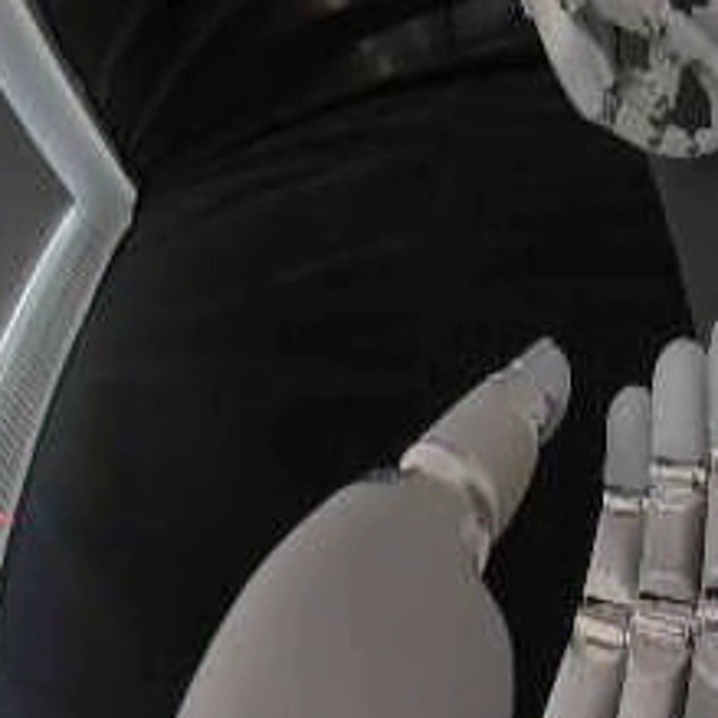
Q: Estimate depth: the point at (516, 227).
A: 0.98 metres.
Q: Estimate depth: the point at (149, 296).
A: 1.40 metres.
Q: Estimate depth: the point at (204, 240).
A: 1.44 metres.
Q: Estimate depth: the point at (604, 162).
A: 1.03 metres.
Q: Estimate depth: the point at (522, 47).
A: 1.44 metres.
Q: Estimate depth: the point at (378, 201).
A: 1.20 metres.
